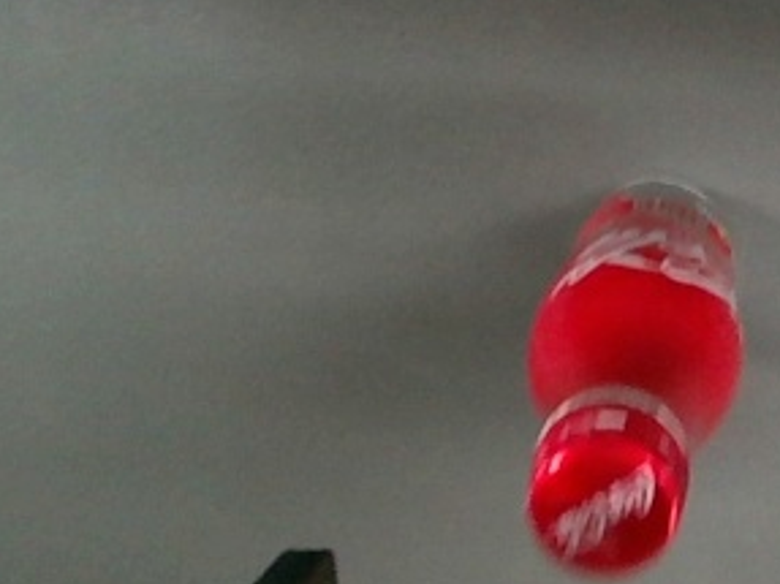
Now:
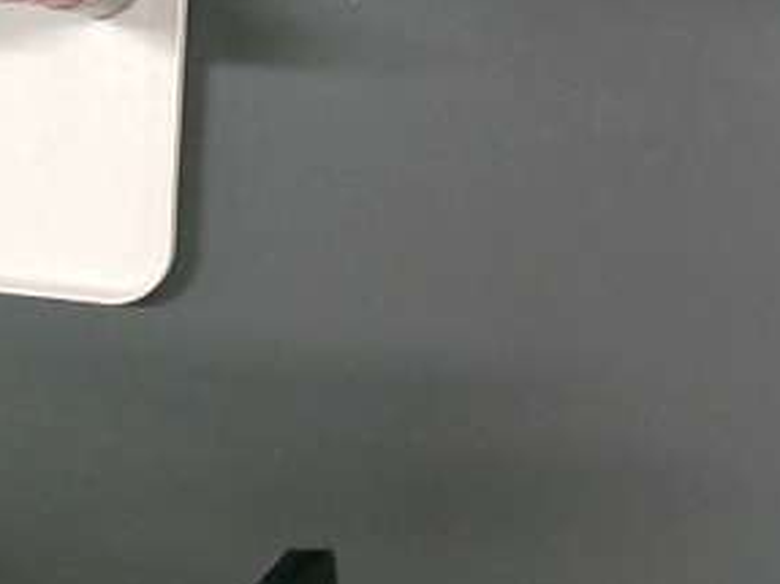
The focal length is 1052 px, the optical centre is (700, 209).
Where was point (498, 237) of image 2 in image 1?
[97, 550]
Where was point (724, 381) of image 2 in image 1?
out of view
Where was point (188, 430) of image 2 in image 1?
out of view
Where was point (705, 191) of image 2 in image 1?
[400, 499]
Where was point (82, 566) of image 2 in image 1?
out of view
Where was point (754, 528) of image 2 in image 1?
out of view
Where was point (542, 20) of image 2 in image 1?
[144, 242]
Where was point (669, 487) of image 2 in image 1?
out of view
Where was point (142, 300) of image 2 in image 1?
out of view
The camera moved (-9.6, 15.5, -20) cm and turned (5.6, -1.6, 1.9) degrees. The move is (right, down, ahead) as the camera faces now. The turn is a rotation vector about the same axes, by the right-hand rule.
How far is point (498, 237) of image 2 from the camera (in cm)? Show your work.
Same point in image 1: (97, 550)
Lens distortion: small
Without the rotation = (97, 550) rotated by (-5.6, 1.6, -1.9) degrees = (127, 681)
Shift in y = 681 - 237 = 444 px
Pixels from centre = 681 - 209 = 472 px
Depth = (focal length × move down - pixels from centre × move ahead) / shift = (1052 × 15.5 - 472 × (-20)) / 444 = (16306 - (-9440)) / 444 = 25746 / 444 = 58.0 cm
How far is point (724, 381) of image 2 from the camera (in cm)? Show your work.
Same point in image 1: out of view, so can't triangulate
Depth ≈ 57.8 cm
